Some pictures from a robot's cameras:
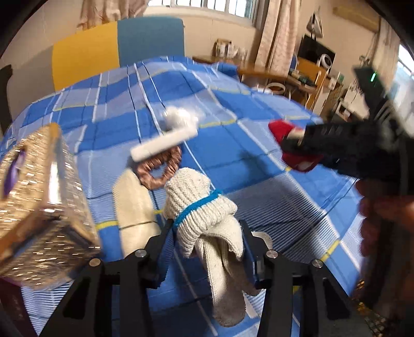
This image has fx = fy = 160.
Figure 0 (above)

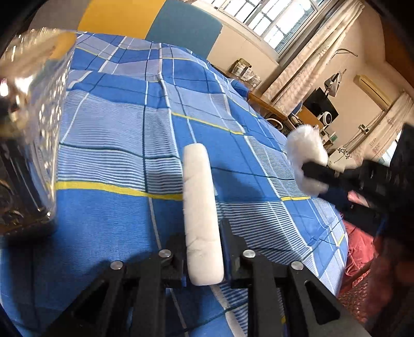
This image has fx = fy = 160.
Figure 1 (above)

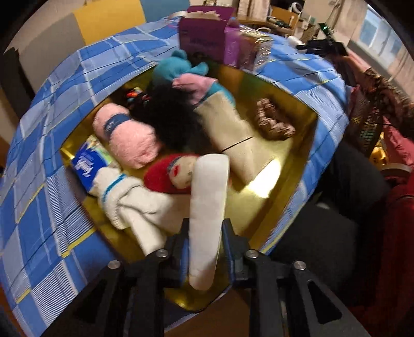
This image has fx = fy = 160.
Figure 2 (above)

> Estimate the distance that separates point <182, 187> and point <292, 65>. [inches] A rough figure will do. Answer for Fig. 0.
A straight line from point <182, 187> to point <292, 65> would be 79 in long.
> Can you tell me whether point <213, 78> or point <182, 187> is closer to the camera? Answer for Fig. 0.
Between point <182, 187> and point <213, 78>, the nearer to the camera turns out to be point <182, 187>.
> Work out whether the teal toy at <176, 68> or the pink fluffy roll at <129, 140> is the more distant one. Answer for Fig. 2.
Of the teal toy at <176, 68> and the pink fluffy roll at <129, 140>, the one farther from the camera is the teal toy.
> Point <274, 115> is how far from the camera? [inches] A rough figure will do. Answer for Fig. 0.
From where the picture was taken, point <274, 115> is about 15 in away.
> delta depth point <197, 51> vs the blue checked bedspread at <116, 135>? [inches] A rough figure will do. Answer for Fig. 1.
Compared with the blue checked bedspread at <116, 135>, point <197, 51> is farther from the lens by 20 in.
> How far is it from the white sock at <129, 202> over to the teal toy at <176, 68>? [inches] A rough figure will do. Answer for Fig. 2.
In the real scene, the white sock at <129, 202> and the teal toy at <176, 68> are separated by 8 in, point to point.
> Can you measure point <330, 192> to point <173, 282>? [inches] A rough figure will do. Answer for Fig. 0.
In the real scene, point <330, 192> and point <173, 282> are separated by 11 in, point to point.
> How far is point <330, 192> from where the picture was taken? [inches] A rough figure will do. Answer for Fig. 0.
In camera coordinates, point <330, 192> has a depth of 9 in.
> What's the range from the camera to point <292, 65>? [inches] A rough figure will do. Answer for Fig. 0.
The camera sees point <292, 65> at a depth of 49 in.
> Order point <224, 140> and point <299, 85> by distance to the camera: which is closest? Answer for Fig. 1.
Weighing point <224, 140> against point <299, 85> for camera distance, the nearer is point <224, 140>.
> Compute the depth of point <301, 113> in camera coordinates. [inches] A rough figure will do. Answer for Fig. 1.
The distance between the lens and point <301, 113> is 66 in.
